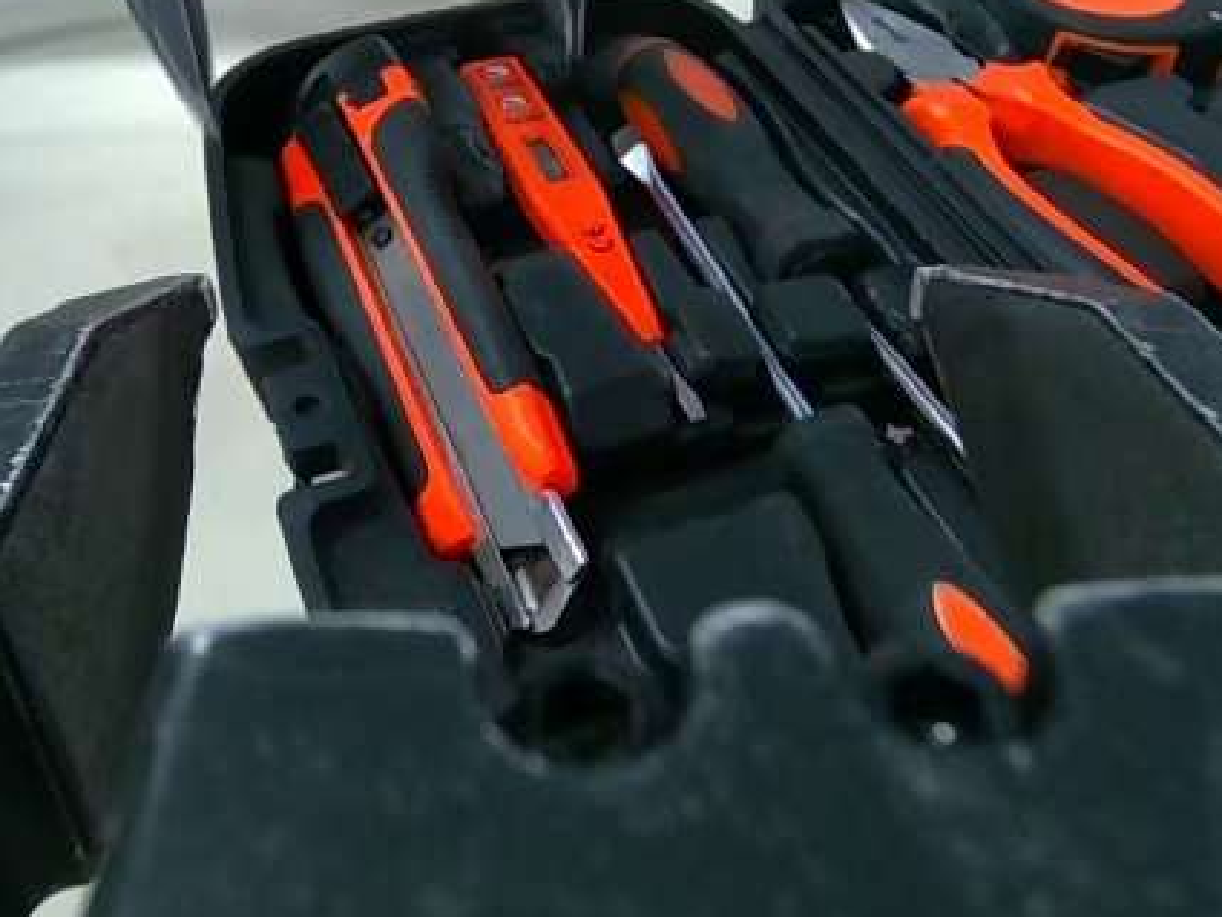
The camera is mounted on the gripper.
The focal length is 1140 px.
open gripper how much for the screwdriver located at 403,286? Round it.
Something like 3 cm.
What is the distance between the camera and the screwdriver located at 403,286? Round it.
It's about 23 cm away.
